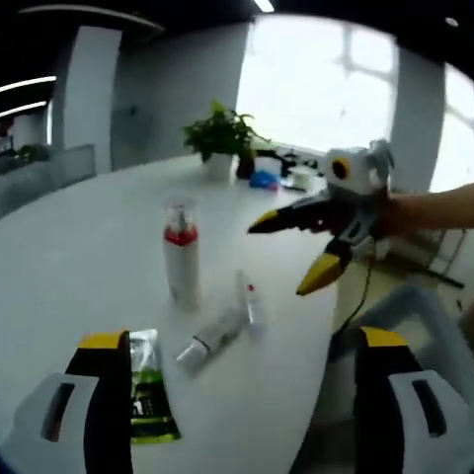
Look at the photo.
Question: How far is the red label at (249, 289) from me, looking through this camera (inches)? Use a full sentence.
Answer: The red label at (249, 289) is at a depth of 12.7 in.

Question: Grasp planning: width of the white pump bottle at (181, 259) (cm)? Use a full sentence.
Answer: The white pump bottle at (181, 259) is approximately 4.5 cm in width.

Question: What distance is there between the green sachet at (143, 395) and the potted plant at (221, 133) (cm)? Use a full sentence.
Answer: The distance of the green sachet at (143, 395) from the potted plant at (221, 133) is about 96.5 cm.

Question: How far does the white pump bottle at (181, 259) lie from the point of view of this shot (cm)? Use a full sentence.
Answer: The camera is separated from the white pump bottle at (181, 259) by 25.7 cm.

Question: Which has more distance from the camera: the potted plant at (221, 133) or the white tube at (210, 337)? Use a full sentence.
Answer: Ranking the white tube at (210, 337) and the potted plant at (221, 133) by depth, the farther comes out as the potted plant.

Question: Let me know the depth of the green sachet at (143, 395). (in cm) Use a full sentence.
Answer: The camera sees the green sachet at (143, 395) at a depth of 17.6 cm.

